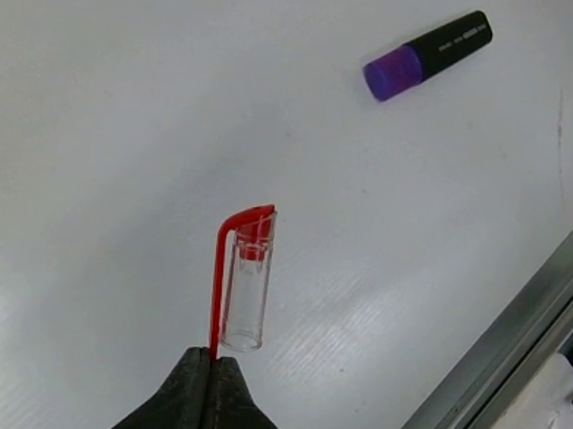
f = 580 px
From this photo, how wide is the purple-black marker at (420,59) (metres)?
approx. 0.025 m
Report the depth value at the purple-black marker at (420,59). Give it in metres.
approx. 0.367 m
